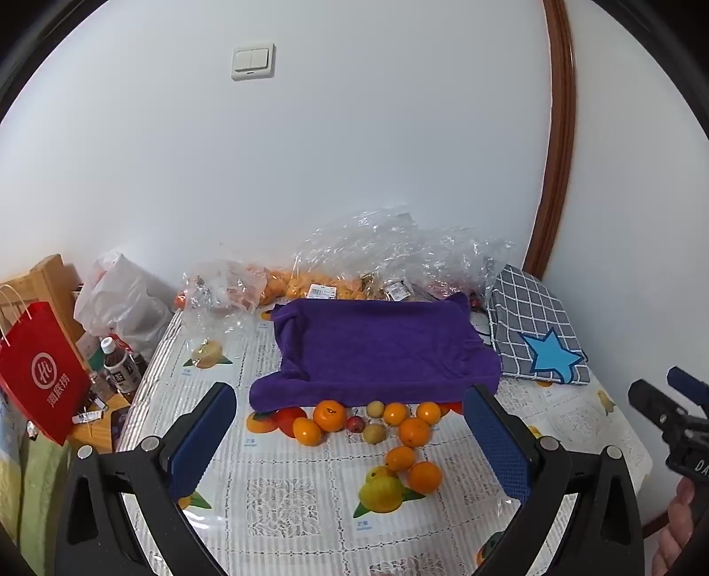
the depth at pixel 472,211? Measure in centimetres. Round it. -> Approximately 63 cm.
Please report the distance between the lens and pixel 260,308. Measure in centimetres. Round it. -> Around 54 cm.
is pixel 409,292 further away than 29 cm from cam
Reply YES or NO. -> YES
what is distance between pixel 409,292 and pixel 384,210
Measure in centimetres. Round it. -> About 20 cm, straight-line.
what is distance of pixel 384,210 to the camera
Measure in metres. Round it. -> Looks like 0.60 m.
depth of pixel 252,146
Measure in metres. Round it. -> It's 0.47 m away.
